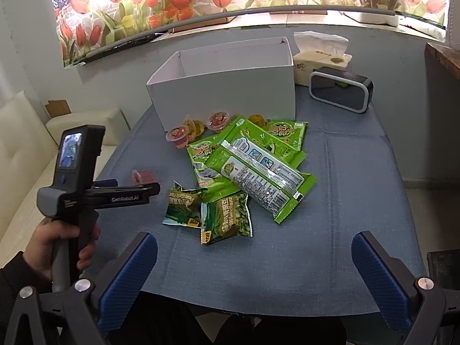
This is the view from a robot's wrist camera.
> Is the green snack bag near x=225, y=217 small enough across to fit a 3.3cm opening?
No.
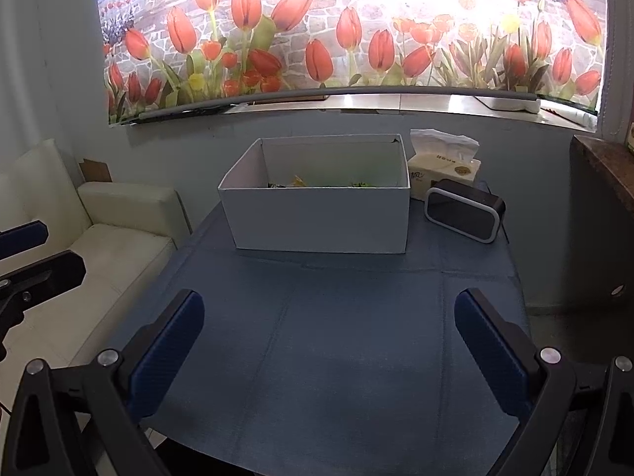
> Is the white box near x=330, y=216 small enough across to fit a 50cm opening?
Yes.
